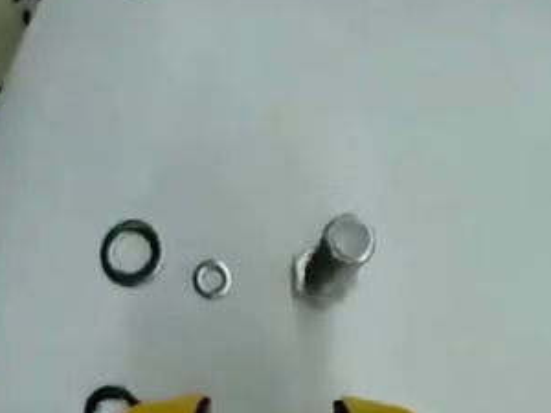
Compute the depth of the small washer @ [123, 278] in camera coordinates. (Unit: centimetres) The small washer @ [123, 278] sits about 19.1 centimetres away.
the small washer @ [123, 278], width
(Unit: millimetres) Around 34 millimetres across.
